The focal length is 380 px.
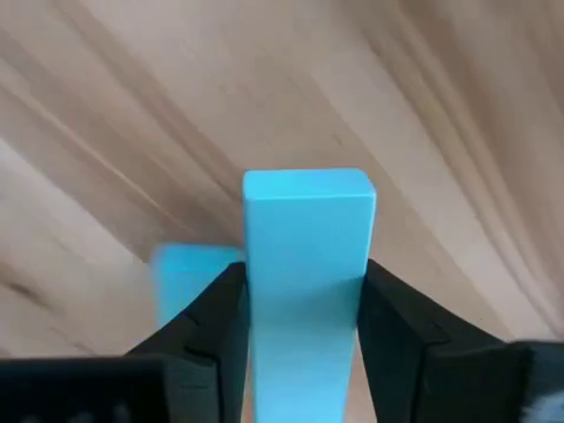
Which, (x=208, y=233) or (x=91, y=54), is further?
(x=208, y=233)

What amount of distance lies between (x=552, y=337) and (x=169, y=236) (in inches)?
6.02

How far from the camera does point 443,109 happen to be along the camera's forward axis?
0.12m

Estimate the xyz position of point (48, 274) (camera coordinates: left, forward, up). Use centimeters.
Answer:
(9.3, 14.7, -2.5)

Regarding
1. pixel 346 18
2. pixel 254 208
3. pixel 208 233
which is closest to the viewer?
pixel 254 208

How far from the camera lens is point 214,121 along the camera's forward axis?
0.12 meters

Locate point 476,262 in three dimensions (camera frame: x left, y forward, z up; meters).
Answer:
(-0.069, 0.139, -0.018)

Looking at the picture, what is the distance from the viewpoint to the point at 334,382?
10.9 cm

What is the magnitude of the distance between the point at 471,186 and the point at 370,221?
0.06 m

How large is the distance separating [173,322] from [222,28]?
0.267ft

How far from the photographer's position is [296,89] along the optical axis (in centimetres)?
11.4

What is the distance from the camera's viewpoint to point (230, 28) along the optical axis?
10.7 cm

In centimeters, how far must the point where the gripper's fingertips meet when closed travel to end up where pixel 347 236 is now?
2.8

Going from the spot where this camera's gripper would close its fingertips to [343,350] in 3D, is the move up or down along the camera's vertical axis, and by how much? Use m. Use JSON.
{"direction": "down", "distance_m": 0.018}

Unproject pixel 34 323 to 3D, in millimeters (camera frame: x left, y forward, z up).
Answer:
(107, 159, -49)

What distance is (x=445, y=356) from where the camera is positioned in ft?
0.19

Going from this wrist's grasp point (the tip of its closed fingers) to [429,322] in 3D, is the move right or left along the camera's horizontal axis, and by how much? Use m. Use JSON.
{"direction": "right", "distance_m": 0.022}

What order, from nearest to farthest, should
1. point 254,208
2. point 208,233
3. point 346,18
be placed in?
point 254,208, point 346,18, point 208,233

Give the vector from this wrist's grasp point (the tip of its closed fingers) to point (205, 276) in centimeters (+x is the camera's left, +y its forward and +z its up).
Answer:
(3.0, 1.5, -0.3)

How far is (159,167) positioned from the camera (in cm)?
12.6

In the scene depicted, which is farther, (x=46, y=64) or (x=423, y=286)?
(x=423, y=286)

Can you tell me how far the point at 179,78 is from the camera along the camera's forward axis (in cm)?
11.3

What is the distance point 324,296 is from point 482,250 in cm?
7.3

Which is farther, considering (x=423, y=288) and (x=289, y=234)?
(x=423, y=288)

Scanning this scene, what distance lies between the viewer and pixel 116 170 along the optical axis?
0.13 metres

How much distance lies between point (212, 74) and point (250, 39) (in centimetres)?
1.5

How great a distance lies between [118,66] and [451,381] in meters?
0.12
